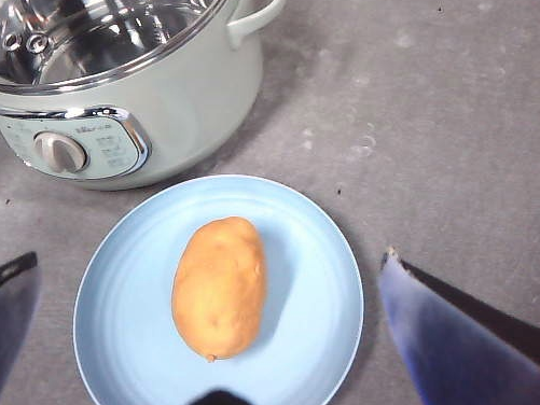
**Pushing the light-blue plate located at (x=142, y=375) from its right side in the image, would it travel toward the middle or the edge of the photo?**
The edge

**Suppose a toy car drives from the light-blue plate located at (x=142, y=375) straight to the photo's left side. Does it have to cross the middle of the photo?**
No

